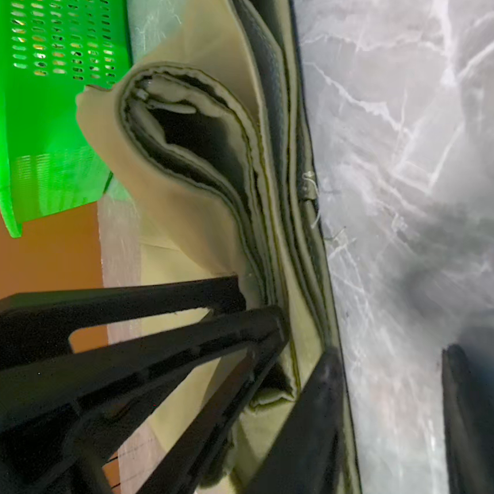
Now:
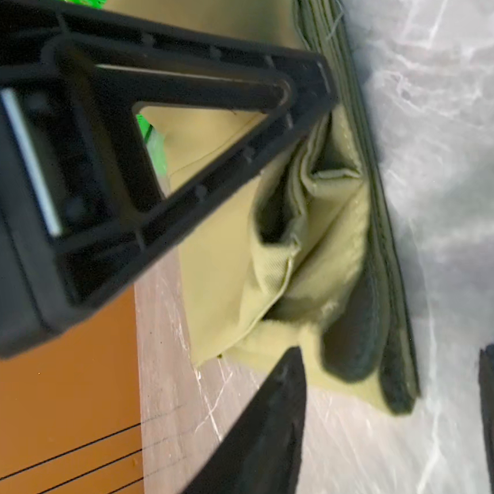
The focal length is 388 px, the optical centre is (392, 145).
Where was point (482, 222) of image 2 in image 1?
hidden
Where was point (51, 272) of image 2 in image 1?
moved
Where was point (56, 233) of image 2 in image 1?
moved
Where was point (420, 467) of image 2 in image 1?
out of view
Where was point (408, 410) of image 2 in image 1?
out of view
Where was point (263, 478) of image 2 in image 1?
on the gripper
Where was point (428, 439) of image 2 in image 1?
out of view
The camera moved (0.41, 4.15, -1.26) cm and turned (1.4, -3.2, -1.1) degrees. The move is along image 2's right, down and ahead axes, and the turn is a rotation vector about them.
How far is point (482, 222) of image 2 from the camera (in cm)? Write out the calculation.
Match in image 1: hidden, so can't triangulate
Estimated depth ≈ 9.9 cm
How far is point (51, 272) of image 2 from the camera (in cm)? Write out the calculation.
Match in image 1: it moved, so can't triangulate
Estimated depth ≈ 7.1 cm
